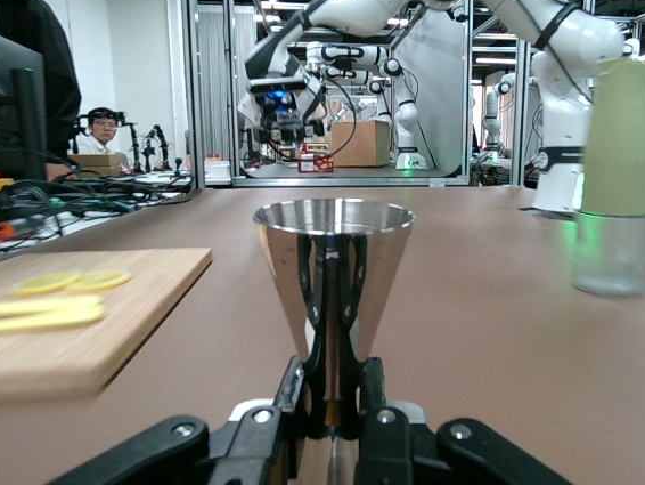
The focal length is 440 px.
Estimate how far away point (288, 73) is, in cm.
89.0
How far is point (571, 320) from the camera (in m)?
0.387
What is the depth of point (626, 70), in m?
0.421
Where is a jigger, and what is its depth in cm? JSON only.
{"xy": [334, 251], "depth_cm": 10.8}
